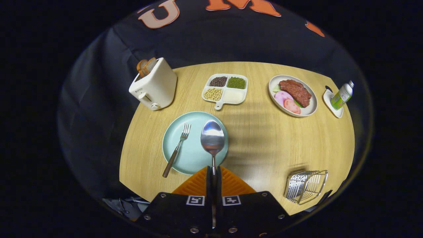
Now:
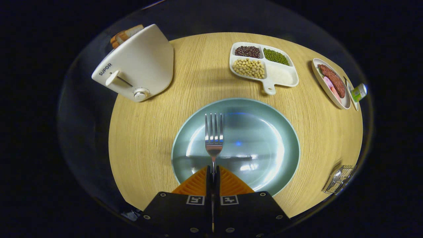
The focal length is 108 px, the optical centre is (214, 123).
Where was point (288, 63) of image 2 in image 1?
[244, 86]
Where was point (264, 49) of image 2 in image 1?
[230, 78]
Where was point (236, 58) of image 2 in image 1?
[207, 87]
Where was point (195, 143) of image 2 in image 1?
[176, 132]
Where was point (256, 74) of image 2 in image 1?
[215, 98]
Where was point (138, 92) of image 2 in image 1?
[154, 104]
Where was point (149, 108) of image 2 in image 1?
[158, 115]
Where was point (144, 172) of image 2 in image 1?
[147, 149]
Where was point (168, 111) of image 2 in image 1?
[168, 117]
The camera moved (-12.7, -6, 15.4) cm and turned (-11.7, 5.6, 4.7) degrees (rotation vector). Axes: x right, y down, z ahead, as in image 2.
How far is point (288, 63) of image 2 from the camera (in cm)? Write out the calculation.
In image 1: (244, 86)
Lens distortion: too large to triangulate
Estimated depth ≈ 18.2 cm
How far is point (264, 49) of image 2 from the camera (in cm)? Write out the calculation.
In image 1: (230, 78)
Lens distortion: too large to triangulate
Estimated depth ≈ 20.2 cm
